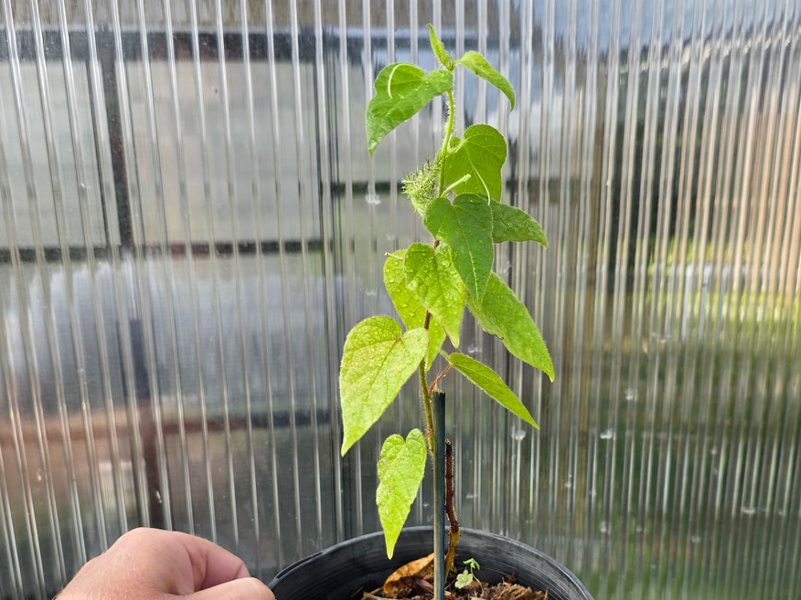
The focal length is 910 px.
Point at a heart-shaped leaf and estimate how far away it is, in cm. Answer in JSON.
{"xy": [375, 371], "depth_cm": 42.8}
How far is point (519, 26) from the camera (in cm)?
63.5
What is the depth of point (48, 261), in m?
0.623
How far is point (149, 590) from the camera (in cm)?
53.5
